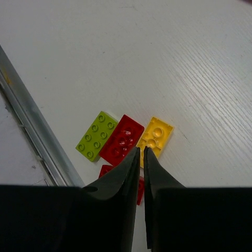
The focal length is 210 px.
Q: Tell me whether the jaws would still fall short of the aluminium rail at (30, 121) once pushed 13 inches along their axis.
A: no
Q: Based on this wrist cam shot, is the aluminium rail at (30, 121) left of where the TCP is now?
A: yes
